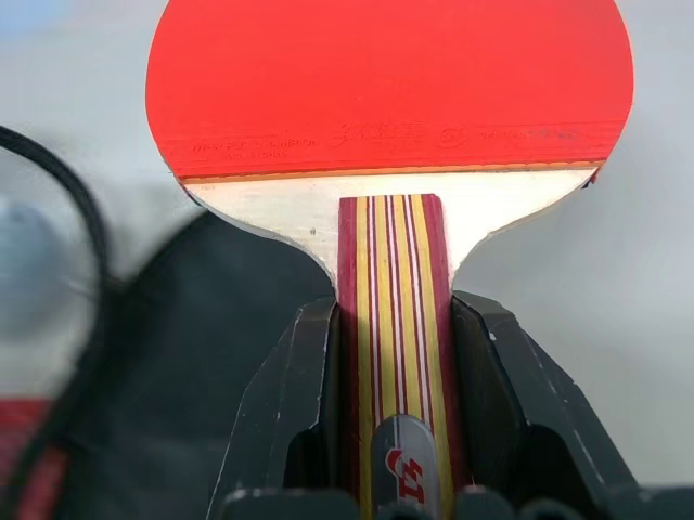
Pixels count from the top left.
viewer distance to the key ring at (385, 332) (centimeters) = not in frame
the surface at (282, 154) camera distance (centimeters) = 11.9
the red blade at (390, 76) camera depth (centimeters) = 12.2
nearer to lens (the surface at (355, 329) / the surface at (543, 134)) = surface at (355, 329)
